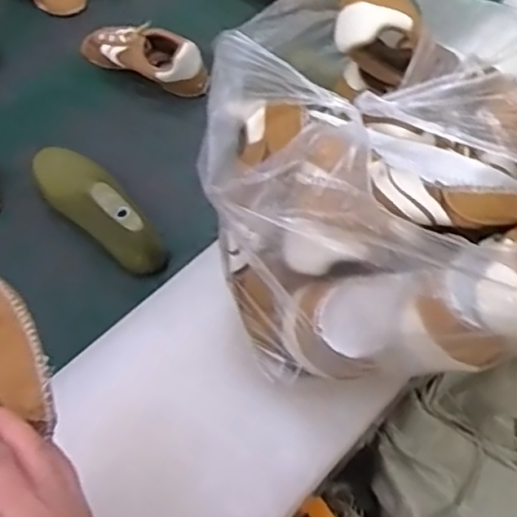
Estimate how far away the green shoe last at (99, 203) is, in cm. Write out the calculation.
Edge pixels: (36, 153), (166, 263)
True span ≈ 20.3 cm
Span in pixels = sqrt((166 - 36)^2 + (263 - 153)^2) = 170 px
Focal length ≈ 630 px
Distance = focal length * true span / span in pixels = 630 * 20.3 / 170 = 75.2 cm
